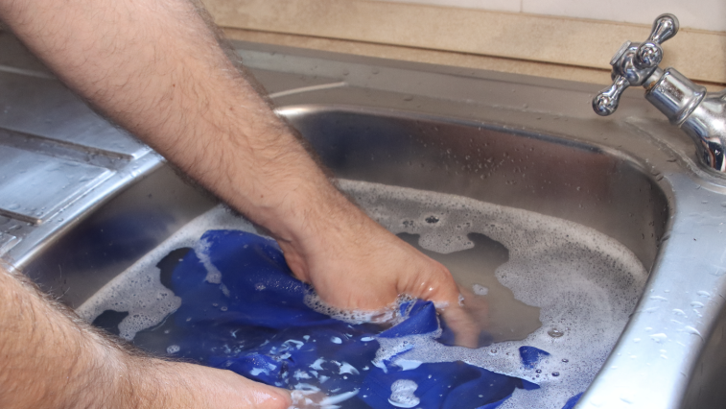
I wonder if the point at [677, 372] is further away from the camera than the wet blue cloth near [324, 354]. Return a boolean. False
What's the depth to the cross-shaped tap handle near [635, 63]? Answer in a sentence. In this image, the depth of the cross-shaped tap handle near [635, 63] is roughly 58.1 cm.
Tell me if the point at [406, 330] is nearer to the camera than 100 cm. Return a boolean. True
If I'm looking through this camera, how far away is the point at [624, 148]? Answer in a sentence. Measured from the camera, the point at [624, 148] is 64.8 cm away.
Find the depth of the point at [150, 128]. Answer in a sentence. The camera is separated from the point at [150, 128] by 63.8 cm.
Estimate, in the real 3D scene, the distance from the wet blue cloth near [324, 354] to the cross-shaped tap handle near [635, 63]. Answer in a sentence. The actual distance between the wet blue cloth near [324, 354] and the cross-shaped tap handle near [635, 63] is close to 24.4 cm.
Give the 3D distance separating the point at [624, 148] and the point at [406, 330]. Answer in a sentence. From the point at [624, 148] to the point at [406, 330] it is 17.8 cm.
